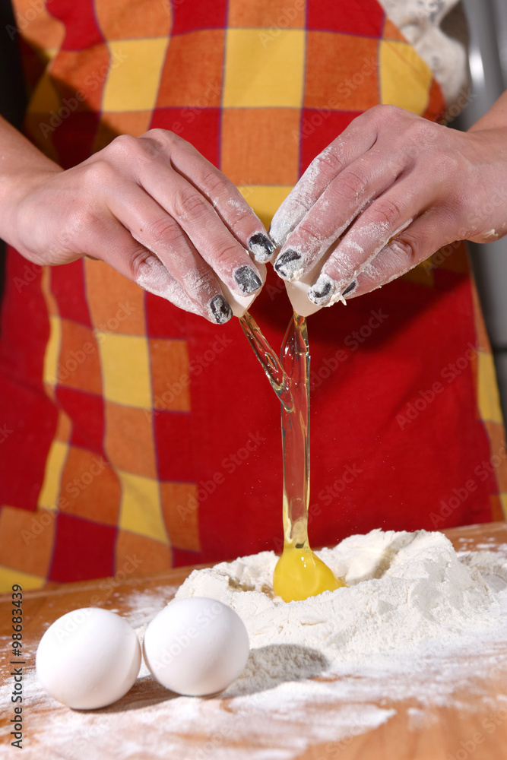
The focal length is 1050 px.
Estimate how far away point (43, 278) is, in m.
0.718
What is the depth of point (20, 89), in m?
0.710
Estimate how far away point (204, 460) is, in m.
0.661
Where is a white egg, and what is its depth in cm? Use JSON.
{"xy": [196, 646], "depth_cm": 44.1}
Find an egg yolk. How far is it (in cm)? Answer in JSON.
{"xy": [302, 575], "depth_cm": 53.6}
